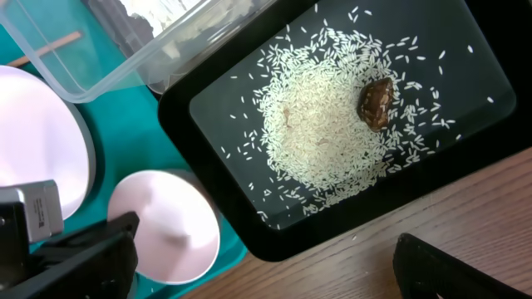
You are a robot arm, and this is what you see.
teleop check: sideways distance from claw to the pink bowl at (178, 232)?
Left by 9.7cm.
How far must the end effector move forward until its tips are level with the black tray at (499, 140)?
~12.4cm.
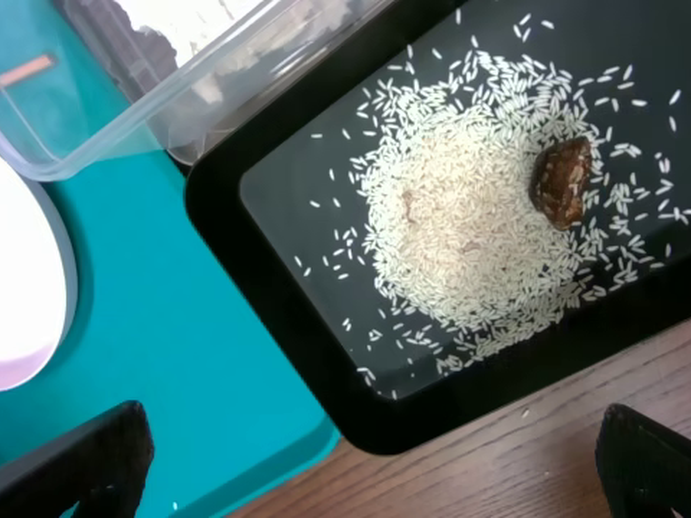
teleop check: sideways distance from claw to the black tray at (386, 425)?
Right by 0.8cm.
How far must the end effector move forward until its tips are level with the black tray at (386, 425)?
~13.8cm.
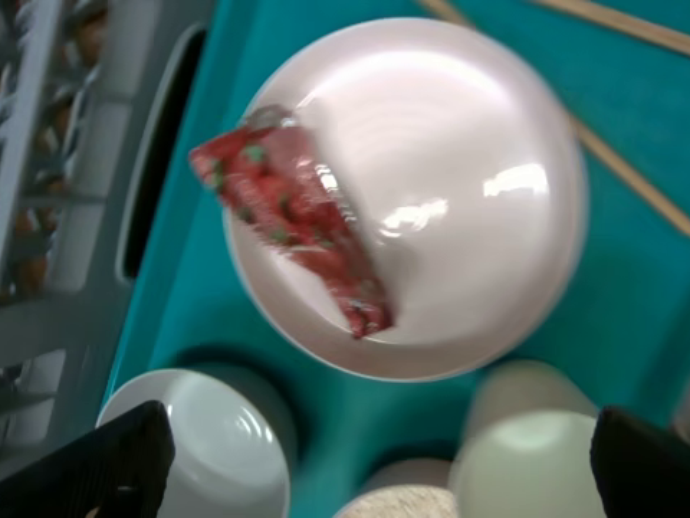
teleop check: sideways distance from claw to the bowl at (433, 115)?
Right by 2.7cm.
How far must the end effector move forward until its tips are level with the bowl at (433, 115)?
~17.9cm.
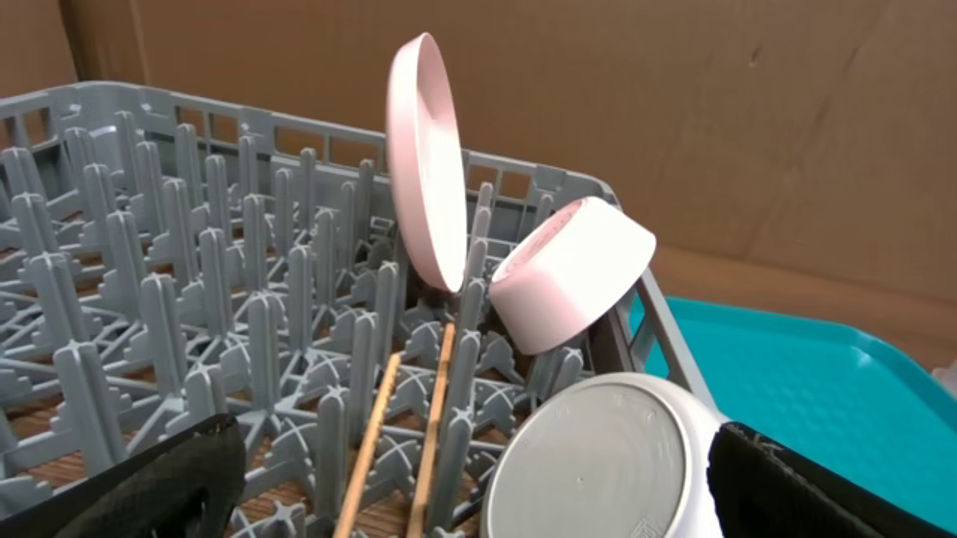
teleop check: sideways distance from claw to the thin wooden chopstick at (367, 449)?
Left by 5.9cm.
How far must the end effector move forward until its tips are level with the thin wooden chopstick at (367, 449)?
~11.6cm.
